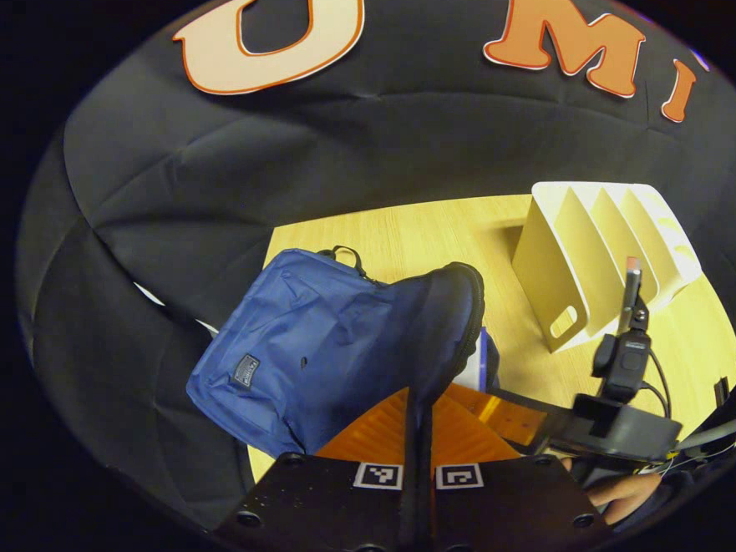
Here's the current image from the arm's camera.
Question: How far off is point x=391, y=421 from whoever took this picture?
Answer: Around 103 millimetres.

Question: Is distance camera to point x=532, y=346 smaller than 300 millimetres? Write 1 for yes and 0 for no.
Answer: 0

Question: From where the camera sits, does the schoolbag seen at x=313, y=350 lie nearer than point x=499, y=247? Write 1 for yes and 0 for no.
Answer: 1

